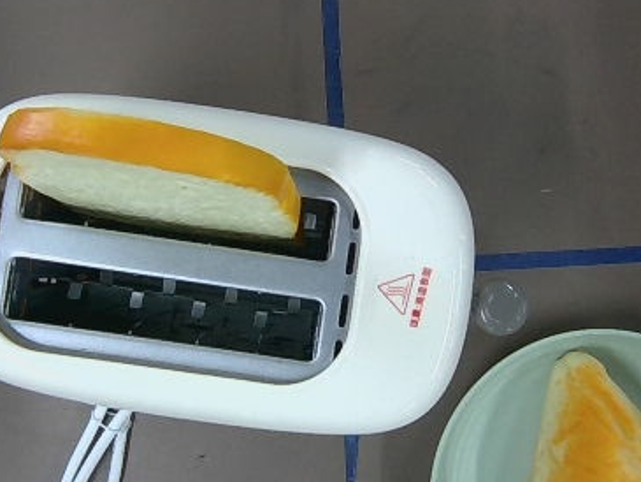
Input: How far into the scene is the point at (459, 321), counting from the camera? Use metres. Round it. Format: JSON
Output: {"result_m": 0.34}
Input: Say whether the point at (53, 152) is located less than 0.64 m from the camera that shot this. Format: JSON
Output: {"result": true}
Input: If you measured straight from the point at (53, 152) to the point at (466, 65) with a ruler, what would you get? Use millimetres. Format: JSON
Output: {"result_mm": 302}
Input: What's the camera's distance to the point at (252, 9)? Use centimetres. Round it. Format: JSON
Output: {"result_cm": 49}
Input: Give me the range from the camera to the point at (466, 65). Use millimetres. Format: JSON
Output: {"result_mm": 496}
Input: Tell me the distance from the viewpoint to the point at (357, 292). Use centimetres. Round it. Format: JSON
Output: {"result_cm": 34}
